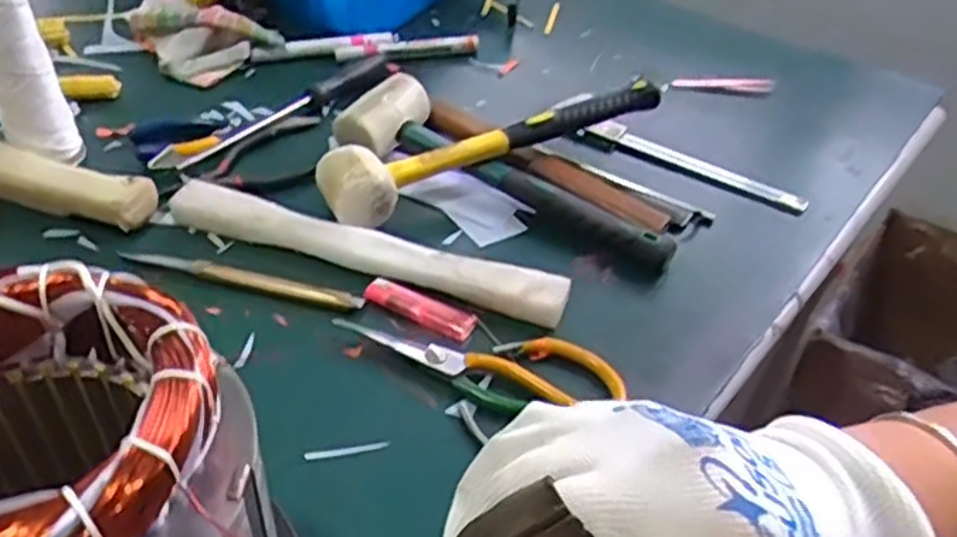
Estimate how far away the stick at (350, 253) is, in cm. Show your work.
Endpoints: (170, 200), (565, 304)
True size ≈ 29.0 cm
Size in pixels = sqrt((565 - 170)^2 + (304 - 200)^2) = 408 px
Focal length ≈ 810 px
Depth = focal length * true size / size in pixels = 810 * 29.0 / 408 = 57.6 cm
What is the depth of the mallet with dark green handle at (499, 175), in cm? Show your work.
Endpoints: (347, 107), (677, 246)
True size ≈ 27.6 cm
Size in pixels = sqrt((677 - 347)^2 + (246 - 107)^2) = 358 px
Depth = focal length * true size / size in pixels = 810 * 27.6 / 358 = 62.4 cm
